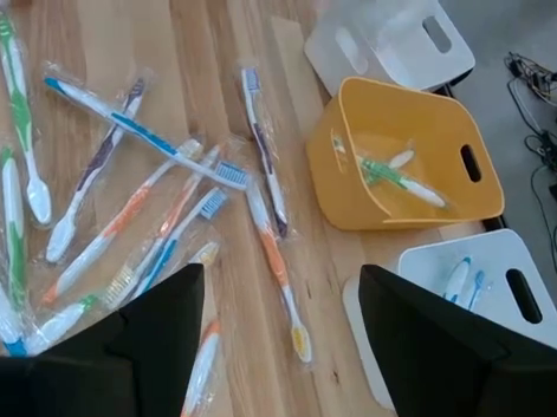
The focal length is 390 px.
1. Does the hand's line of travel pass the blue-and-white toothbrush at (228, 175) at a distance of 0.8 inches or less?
no
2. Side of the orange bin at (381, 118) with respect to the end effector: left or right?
Hmm, right.
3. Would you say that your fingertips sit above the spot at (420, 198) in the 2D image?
No.
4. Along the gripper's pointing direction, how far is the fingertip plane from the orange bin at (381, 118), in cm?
35.2 centimeters forward.
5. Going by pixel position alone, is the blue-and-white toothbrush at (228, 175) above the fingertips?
Yes.
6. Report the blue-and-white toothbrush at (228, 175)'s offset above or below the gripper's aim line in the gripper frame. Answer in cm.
It's 2.8 centimeters down.
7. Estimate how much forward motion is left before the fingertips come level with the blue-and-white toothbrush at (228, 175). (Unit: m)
0.220 meters or so.
